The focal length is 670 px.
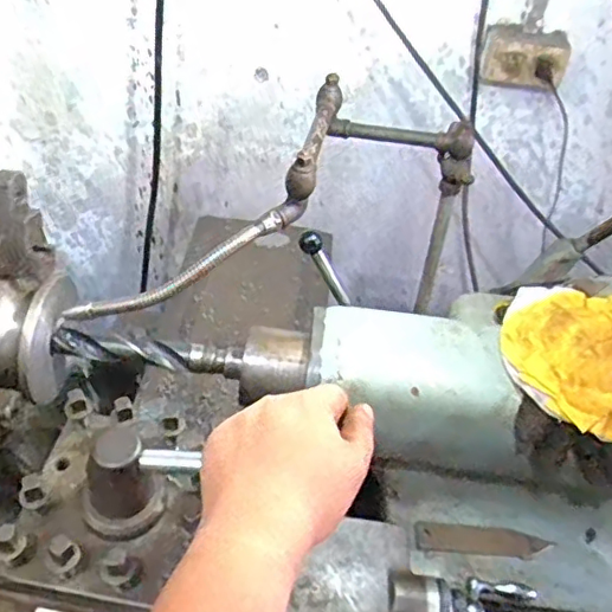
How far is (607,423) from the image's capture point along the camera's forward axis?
0.575 metres

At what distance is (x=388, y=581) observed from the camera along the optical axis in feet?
1.928

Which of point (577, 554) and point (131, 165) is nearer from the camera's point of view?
point (577, 554)

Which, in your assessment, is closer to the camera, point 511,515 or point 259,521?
point 259,521

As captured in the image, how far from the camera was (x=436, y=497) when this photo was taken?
71.7cm

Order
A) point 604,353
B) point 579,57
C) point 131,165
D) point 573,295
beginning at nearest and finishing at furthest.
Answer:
point 604,353, point 573,295, point 579,57, point 131,165

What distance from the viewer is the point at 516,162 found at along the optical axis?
119.8 cm

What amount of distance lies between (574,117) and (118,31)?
78.0 cm

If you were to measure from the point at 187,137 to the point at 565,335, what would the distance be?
2.642 feet

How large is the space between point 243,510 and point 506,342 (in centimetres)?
33.8

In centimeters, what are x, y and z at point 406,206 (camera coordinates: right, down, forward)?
(18.7, -18.7, 123.6)

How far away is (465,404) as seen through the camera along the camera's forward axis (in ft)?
1.953

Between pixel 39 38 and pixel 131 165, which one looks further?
pixel 131 165

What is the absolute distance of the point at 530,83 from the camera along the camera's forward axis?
1.021m

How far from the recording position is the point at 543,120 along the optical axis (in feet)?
3.583

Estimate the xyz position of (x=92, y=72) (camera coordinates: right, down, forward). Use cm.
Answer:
(-36.9, -40.3, 111.2)

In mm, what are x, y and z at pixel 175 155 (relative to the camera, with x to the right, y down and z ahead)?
(-243, -281, 1217)

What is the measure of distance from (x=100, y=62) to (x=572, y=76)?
2.580 feet

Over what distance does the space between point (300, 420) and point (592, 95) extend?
91.1 cm

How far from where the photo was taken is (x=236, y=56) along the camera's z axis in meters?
1.073

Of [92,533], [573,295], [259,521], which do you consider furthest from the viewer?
[573,295]

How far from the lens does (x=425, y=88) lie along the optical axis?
107.4cm

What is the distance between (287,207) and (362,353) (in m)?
0.158
